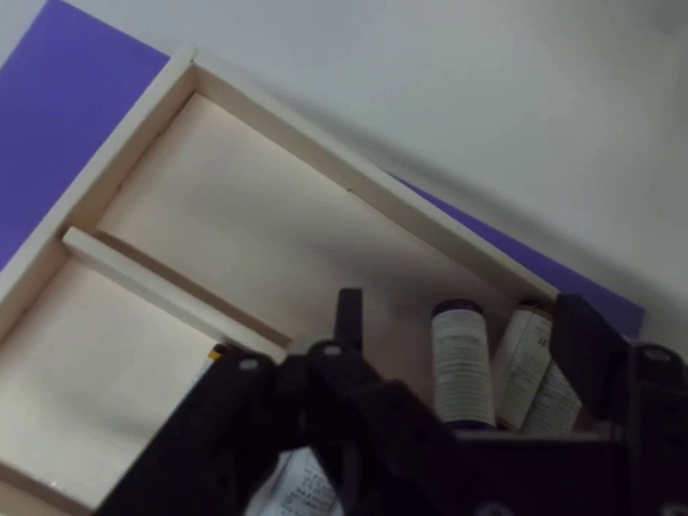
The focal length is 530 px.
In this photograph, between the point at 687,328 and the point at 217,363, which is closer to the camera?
the point at 217,363

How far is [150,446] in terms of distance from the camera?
0.091 m

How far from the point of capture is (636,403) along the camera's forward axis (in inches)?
3.71

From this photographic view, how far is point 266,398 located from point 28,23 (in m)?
0.205

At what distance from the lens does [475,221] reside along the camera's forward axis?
10.44 inches

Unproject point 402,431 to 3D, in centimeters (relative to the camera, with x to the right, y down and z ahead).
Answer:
(1.0, 2.9, 8.8)

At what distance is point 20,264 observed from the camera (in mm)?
183

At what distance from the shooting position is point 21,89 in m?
0.219

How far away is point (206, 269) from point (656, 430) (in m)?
0.178

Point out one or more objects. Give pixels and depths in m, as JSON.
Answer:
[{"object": "divider", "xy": [152, 281], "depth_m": 0.196}]

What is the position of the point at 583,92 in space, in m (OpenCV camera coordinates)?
(0.140, -0.097, 0.301)

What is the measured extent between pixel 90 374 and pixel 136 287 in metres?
0.039

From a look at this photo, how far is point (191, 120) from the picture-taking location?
232mm

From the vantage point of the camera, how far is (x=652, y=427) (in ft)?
0.288

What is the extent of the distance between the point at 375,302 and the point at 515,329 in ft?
0.217

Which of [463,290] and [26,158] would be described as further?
[463,290]

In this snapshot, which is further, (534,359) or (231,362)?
(534,359)

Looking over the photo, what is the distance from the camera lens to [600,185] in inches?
11.57
